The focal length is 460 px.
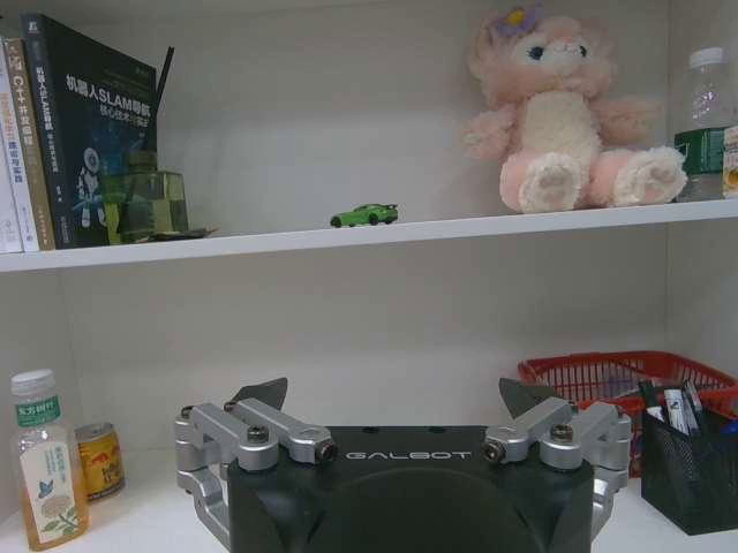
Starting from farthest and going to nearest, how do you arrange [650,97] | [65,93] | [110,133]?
[650,97] > [110,133] > [65,93]

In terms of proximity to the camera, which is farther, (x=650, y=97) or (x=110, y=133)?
(x=650, y=97)

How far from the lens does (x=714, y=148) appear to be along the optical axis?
0.534 metres

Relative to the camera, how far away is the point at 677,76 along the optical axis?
646 millimetres

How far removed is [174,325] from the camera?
0.729 m

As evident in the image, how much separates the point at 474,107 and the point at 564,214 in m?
0.290

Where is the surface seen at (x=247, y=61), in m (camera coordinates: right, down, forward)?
(-0.183, -0.330, 0.670)

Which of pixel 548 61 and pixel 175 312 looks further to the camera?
pixel 175 312

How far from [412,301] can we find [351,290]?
0.097m

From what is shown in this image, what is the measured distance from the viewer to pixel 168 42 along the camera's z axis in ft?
2.190

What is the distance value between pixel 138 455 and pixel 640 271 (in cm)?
85.8

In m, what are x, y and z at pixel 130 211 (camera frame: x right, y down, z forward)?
(-0.308, -0.093, 0.581)

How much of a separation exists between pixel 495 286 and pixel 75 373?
695 millimetres

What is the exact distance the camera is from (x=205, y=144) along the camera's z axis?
27.14 inches

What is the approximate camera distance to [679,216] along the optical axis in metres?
0.461

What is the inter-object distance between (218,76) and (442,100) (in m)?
0.335

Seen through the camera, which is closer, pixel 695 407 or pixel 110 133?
pixel 695 407

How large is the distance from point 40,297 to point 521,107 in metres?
0.737

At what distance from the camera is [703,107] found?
0.542m

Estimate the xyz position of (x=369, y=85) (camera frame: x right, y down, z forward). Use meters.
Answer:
(-0.002, -0.294, 0.674)

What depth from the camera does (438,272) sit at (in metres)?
0.712

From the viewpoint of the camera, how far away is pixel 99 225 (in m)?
0.567

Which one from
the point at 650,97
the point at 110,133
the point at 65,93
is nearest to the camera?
the point at 65,93
